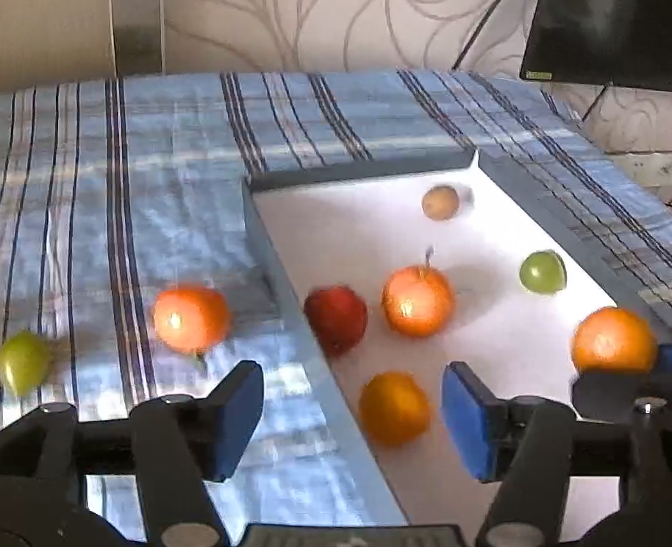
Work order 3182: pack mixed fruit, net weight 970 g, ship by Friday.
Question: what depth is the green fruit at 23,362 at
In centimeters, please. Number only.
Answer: 23

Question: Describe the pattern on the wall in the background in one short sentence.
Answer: The wall has a pattern of curving, swirling lines.

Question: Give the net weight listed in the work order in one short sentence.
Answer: The net weight listed is 970 g.

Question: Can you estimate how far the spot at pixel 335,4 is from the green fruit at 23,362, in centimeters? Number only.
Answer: 55

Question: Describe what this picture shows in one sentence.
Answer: A black gripper with blue finger pads reaches over a shallow box with a white interior holding several round, fruit-like items, with more lying on a striped blue cloth beside it.

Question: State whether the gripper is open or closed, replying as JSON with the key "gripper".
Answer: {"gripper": "open"}

